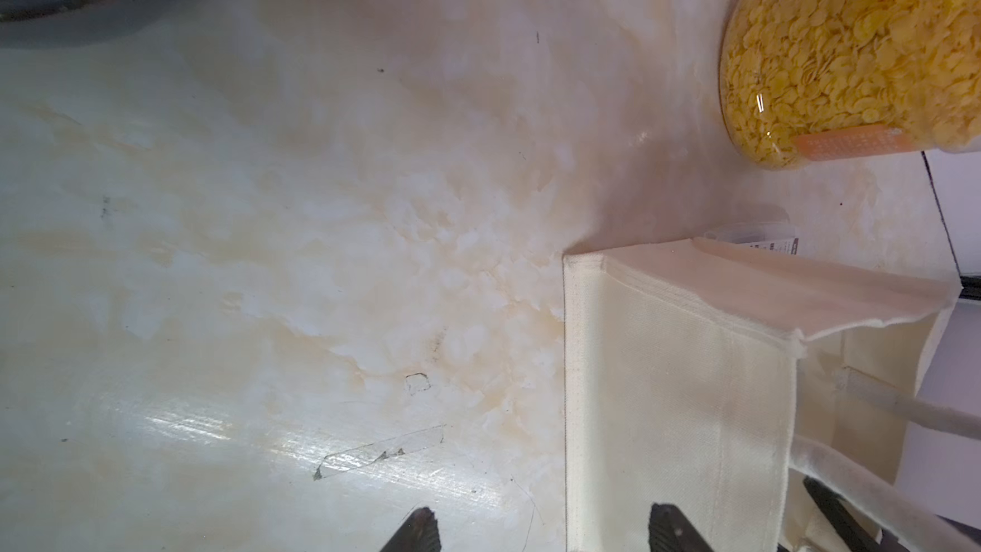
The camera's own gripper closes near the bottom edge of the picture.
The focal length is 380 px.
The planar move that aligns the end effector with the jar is 17.9 centimetres to the right and 10.9 centimetres up.
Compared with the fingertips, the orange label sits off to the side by 21.0 centimetres to the right.
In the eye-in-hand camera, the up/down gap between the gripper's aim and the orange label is 7.7 centimetres up.
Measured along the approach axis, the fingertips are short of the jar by 19.5 centimetres.
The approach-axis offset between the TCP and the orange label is 20.1 centimetres.
